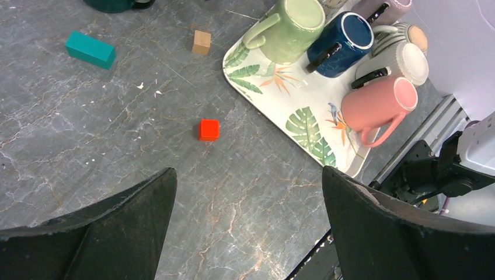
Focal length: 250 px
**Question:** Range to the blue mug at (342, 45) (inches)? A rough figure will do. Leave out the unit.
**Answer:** 16

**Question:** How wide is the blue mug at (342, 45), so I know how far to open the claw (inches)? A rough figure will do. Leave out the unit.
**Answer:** 3

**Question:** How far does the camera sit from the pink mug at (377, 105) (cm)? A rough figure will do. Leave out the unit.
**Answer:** 42

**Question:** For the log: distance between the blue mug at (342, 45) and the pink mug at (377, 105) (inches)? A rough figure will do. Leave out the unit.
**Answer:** 4

